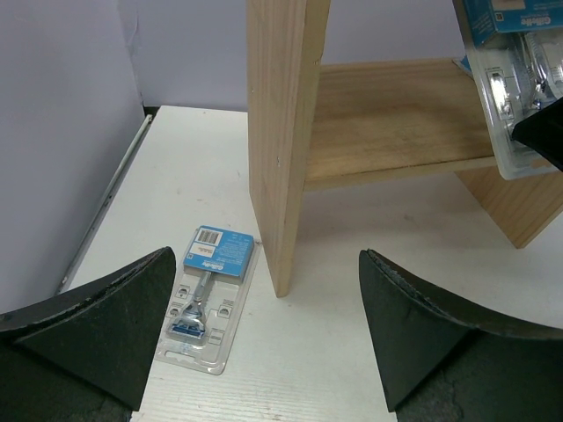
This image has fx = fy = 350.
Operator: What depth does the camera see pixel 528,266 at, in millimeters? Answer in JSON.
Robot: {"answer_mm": 512}
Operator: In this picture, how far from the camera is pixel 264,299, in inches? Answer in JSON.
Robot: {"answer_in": 18.0}
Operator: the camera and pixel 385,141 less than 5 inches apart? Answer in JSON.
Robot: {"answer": false}
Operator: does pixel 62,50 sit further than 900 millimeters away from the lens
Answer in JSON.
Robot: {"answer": false}
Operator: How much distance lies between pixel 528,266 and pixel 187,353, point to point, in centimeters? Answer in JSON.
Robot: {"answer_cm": 50.0}
